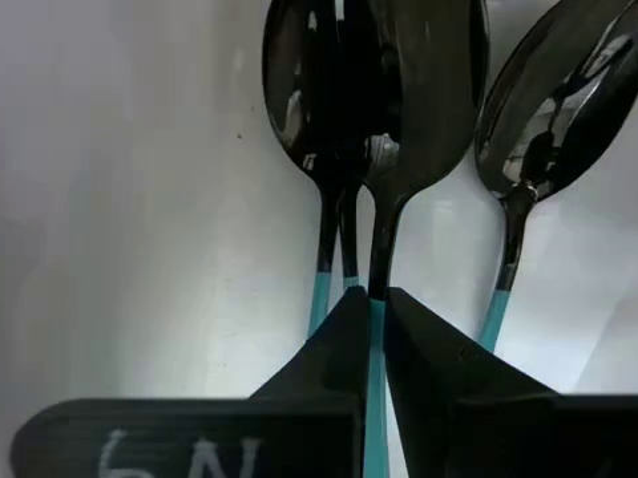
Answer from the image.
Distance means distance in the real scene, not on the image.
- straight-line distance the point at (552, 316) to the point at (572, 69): 7.8 cm
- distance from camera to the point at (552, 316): 13.2 cm
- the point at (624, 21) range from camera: 8.1 cm
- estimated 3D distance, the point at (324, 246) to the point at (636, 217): 8.8 cm
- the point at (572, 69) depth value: 8.6 cm
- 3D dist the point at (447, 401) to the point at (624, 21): 8.1 cm
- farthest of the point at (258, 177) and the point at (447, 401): The point at (258, 177)
